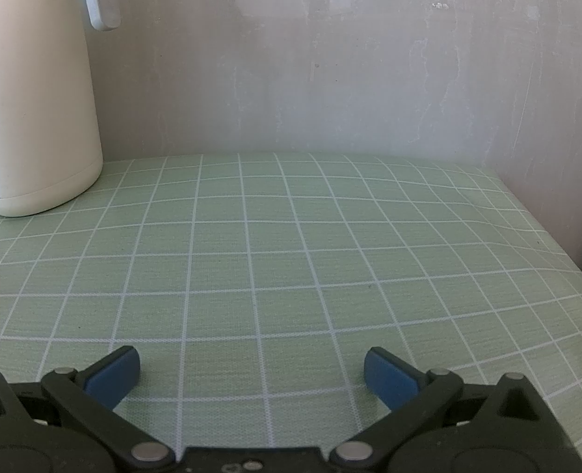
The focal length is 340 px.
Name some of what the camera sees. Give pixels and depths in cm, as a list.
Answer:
- white thermos jug [28, 89]: 18.6 cm
- green checked tablecloth [261, 257]: 21.1 cm

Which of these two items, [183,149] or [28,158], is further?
[183,149]

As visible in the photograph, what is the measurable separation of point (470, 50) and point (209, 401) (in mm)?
436

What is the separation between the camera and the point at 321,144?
0.379 m

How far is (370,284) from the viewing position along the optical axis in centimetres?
19.8

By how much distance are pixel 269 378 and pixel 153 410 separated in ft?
0.171

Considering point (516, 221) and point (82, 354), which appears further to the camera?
point (516, 221)

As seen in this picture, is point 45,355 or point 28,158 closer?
point 45,355

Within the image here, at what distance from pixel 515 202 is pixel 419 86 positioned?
0.168 meters

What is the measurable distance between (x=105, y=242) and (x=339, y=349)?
0.165 metres

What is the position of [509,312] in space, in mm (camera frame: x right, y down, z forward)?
(140, 44, 185)

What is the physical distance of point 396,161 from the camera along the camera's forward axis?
14.56 inches

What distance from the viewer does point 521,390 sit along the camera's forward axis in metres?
0.071

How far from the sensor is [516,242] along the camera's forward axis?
10.19 inches

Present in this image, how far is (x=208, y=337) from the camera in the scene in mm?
156

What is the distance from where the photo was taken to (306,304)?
18.0 centimetres

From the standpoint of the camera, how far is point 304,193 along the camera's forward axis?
11.19 inches

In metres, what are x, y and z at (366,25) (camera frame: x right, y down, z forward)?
(0.084, -0.222, 0.310)
